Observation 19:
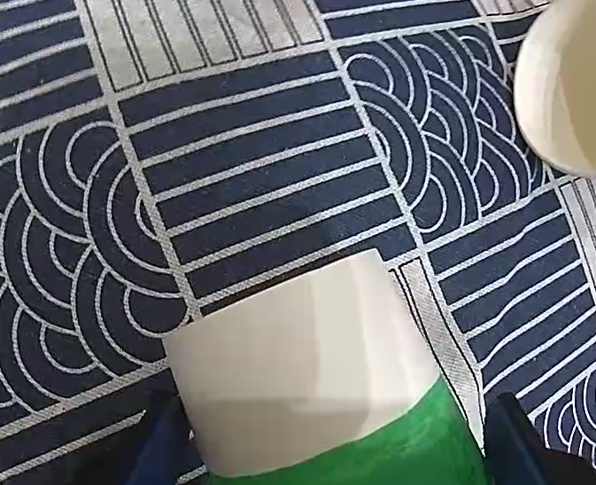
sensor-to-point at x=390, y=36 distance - 18.4 cm.
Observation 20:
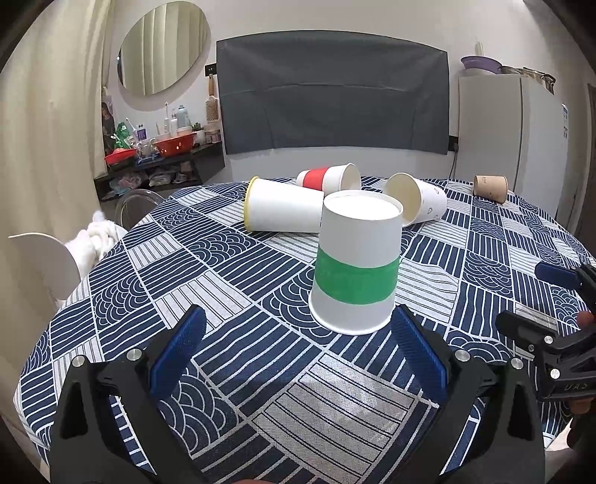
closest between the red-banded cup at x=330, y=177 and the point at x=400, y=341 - The point at x=400, y=341.
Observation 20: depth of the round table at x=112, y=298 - 19.0 cm.
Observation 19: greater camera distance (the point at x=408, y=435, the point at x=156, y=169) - The point at x=156, y=169.
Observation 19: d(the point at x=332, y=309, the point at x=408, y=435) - 2.8 cm.
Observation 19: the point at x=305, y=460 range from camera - 9.3 cm.
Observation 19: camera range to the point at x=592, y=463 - 18.9 cm.
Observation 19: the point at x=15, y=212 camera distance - 13.6 cm.
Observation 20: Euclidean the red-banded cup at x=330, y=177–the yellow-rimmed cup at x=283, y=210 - 10.4 cm.
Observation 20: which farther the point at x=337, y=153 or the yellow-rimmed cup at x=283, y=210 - The point at x=337, y=153.
